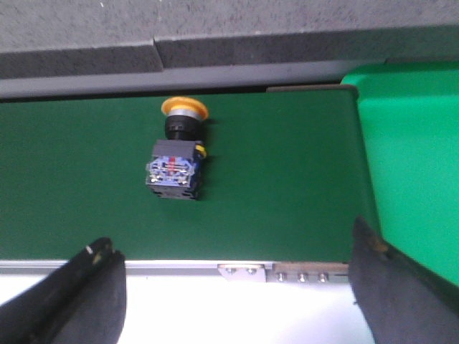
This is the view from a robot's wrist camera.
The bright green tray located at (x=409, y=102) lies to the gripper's right.
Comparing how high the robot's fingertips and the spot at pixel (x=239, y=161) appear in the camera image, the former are lower.
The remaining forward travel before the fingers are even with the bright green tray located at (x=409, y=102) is 11 in.
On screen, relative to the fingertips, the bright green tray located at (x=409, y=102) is higher.
